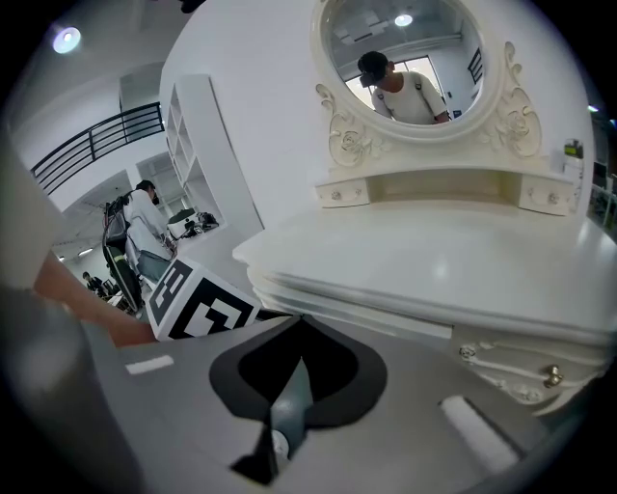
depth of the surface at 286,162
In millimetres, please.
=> 628
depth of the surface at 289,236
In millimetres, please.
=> 357
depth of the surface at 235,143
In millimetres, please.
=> 783
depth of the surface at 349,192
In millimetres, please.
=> 386
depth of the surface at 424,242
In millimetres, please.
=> 183
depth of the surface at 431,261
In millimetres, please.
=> 149
